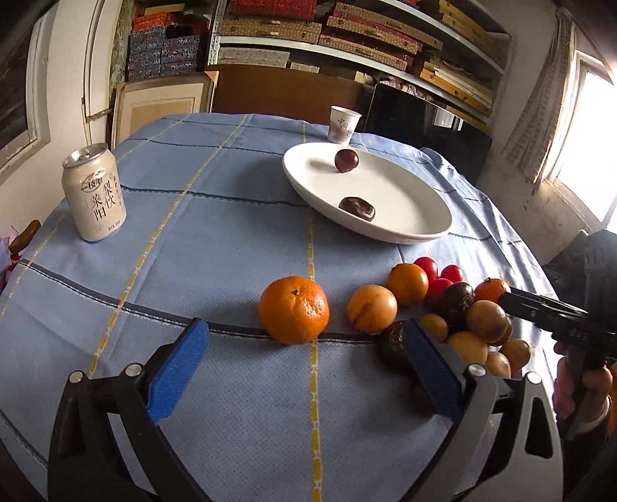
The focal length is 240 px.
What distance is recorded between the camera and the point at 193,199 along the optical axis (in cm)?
25.5

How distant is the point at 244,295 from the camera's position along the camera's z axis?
0.182 metres

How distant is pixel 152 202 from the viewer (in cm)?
23.8

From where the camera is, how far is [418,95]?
1.162 meters

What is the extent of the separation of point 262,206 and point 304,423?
0.735 feet

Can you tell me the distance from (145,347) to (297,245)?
0.166m

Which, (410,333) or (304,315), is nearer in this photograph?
(410,333)

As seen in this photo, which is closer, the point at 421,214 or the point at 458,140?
the point at 421,214

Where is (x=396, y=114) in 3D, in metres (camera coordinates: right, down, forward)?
(0.513, -0.783, 1.097)

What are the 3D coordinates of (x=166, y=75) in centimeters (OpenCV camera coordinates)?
(-81.9, -105.7, 91.5)

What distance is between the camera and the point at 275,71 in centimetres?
98.6

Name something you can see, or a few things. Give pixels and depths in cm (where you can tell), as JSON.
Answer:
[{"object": "white oval ceramic dish", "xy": [417, 216], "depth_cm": 32.4}, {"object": "pale drink can", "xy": [95, 193]}, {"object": "large round orange mandarin", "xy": [294, 310], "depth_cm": 14.0}, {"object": "paper cup", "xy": [343, 126], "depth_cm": 47.5}]

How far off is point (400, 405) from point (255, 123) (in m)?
0.609

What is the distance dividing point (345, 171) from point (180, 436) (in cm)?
39.1

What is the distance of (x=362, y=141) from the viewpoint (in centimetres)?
56.8

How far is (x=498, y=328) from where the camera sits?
5.33 inches

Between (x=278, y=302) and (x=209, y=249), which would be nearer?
(x=278, y=302)

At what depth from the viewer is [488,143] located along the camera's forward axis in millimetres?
1159
